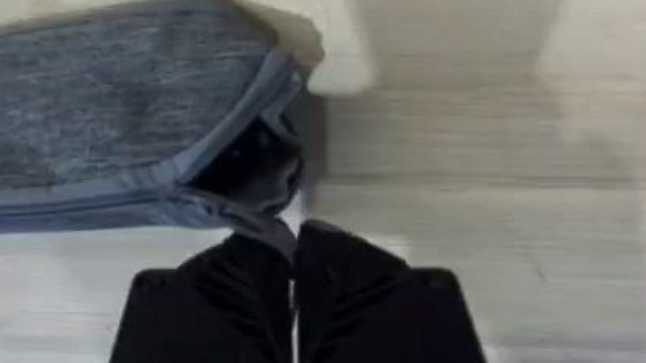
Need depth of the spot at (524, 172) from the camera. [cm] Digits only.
26.3
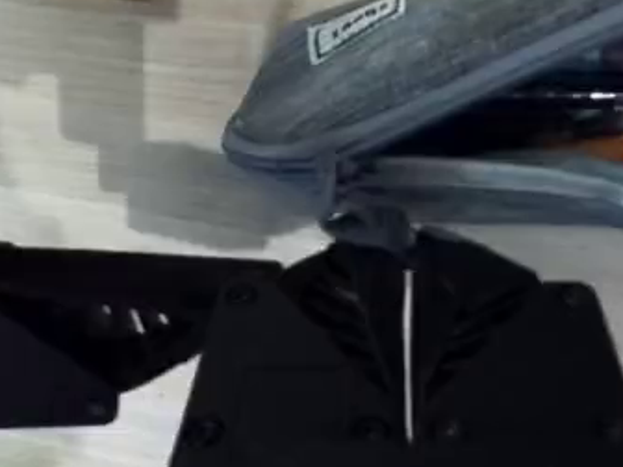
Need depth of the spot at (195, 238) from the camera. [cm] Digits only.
31.6
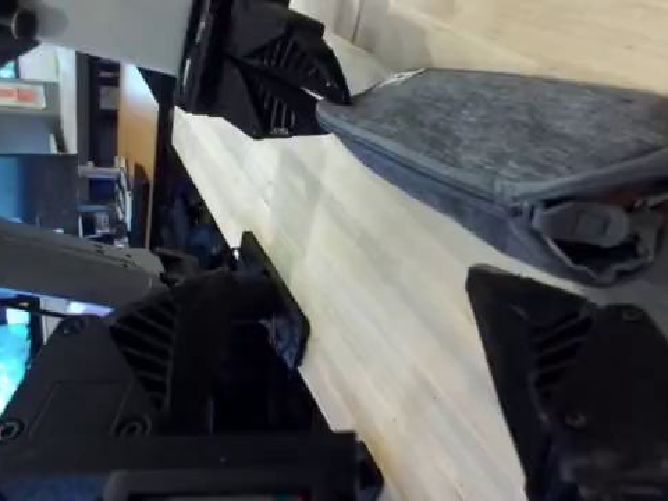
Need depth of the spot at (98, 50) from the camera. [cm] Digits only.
34.4
